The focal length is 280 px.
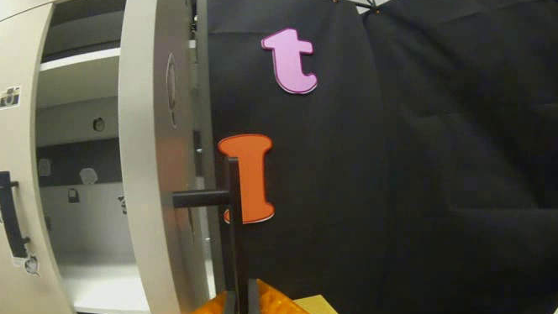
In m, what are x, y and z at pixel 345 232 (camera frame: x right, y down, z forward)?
(0.113, 0.137, 0.418)

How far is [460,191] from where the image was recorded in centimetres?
32.1

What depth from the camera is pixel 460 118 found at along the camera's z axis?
1.066 feet

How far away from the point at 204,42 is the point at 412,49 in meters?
0.39

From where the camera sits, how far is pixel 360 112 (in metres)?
0.43

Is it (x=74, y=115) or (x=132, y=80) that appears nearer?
(x=132, y=80)

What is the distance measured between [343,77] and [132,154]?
0.41 m

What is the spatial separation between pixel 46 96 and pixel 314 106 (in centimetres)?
35.9

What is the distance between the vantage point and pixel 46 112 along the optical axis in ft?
0.68

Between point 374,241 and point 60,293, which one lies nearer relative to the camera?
point 60,293

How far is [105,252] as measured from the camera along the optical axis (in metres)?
0.23

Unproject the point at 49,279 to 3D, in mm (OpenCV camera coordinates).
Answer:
(-165, 101, 122)

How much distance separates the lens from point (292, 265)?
0.40 m

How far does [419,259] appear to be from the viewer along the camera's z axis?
36.8 centimetres

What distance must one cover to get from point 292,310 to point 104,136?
0.25m

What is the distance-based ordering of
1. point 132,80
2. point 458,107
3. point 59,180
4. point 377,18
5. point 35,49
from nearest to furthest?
point 132,80 < point 35,49 < point 59,180 < point 458,107 < point 377,18

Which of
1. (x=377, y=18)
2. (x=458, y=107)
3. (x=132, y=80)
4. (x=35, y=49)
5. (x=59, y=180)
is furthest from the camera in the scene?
(x=377, y=18)

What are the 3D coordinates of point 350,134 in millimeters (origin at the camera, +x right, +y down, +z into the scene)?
(118, -42, 427)

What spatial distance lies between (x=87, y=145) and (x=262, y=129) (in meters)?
0.23

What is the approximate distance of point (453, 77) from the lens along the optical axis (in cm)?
32.8

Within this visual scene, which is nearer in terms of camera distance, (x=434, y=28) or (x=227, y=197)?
(x=227, y=197)

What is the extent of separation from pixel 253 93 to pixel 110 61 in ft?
0.81

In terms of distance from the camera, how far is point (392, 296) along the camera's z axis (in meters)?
0.40
